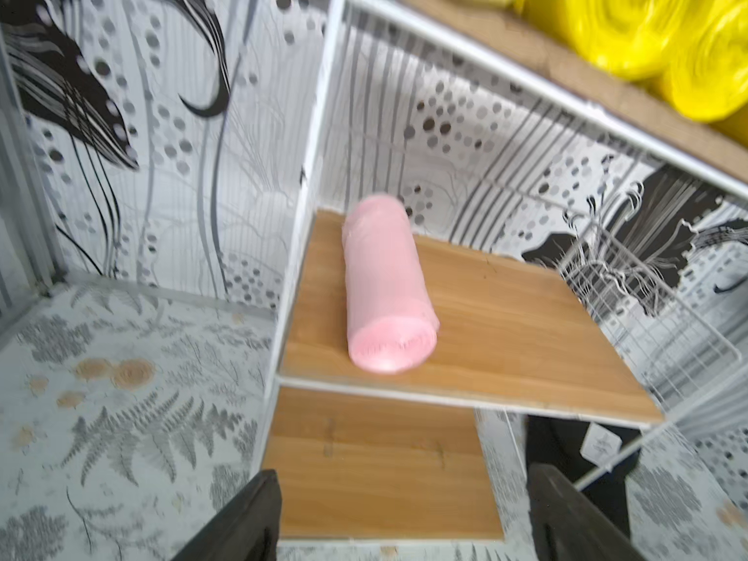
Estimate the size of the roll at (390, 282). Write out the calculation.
Actual span ≈ 13.8 cm
Endpoints: (386, 194), (395, 373)
Span in pixels = √((395 - 386)² + (373 - 194)²) = 179 px
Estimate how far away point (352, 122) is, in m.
0.403
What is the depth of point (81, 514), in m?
0.298
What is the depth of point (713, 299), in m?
0.651
